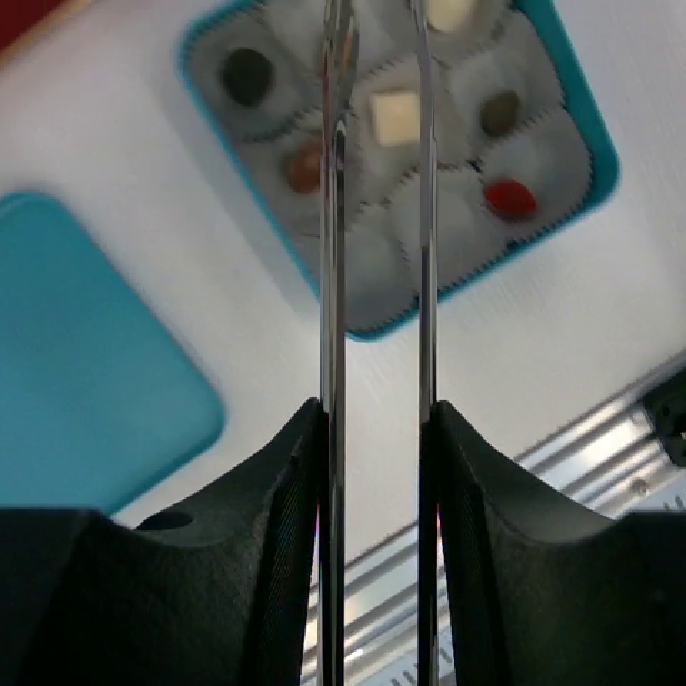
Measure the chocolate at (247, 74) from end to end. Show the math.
Real size ≈ 2.9 cm
Endpoints: (231, 99), (261, 55)
Apparent size = √((261 − 231)² + (99 − 55)²) = 53 px
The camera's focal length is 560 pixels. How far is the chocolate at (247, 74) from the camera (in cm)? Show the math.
Depth = focal length × real size / apparent size = 560 × 2.9 / 53 = 30.6 cm
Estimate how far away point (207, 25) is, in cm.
27.6
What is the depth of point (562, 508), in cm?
8.3
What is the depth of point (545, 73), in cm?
32.2
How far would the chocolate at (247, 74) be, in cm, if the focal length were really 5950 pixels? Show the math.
Depth = focal length × real size / apparent size = 5950 × 2.9 / 53 = 325.6 cm
